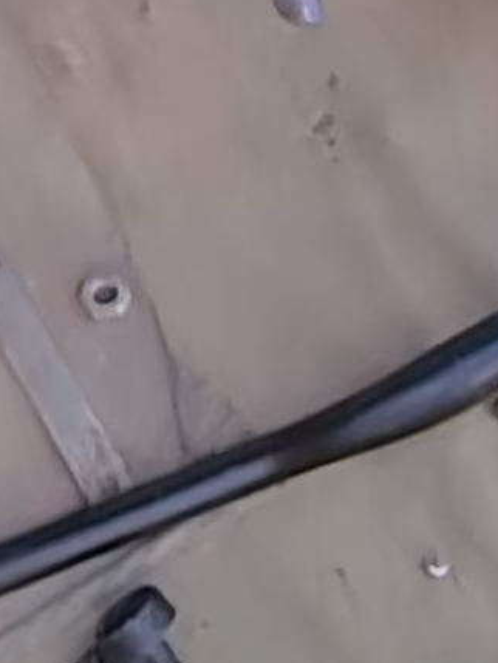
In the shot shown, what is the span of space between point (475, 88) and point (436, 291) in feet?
0.38

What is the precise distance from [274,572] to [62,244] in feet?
0.61

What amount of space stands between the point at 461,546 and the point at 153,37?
30.2cm

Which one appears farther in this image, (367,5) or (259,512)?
(367,5)

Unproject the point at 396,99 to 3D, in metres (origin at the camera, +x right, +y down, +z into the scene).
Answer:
(0.076, -0.120, 0.608)

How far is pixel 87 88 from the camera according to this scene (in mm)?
612

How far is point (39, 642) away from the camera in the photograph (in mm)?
522

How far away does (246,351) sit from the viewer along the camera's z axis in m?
0.57

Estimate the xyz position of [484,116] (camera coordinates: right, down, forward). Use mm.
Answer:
(121, -110, 604)

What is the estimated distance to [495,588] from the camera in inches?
21.12

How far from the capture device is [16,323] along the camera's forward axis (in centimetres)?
56.9

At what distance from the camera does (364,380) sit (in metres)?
0.56

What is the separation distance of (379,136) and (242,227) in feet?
0.28

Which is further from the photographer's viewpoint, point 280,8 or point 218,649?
point 280,8

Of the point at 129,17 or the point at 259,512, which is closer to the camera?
the point at 259,512

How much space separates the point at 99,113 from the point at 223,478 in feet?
0.67

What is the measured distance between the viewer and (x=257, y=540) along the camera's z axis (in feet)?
1.77

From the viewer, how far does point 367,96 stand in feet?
1.99

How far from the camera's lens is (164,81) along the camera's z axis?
24.33 inches

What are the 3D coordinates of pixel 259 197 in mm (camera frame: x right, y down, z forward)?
(5, -68, 595)

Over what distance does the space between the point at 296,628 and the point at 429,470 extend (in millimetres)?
91
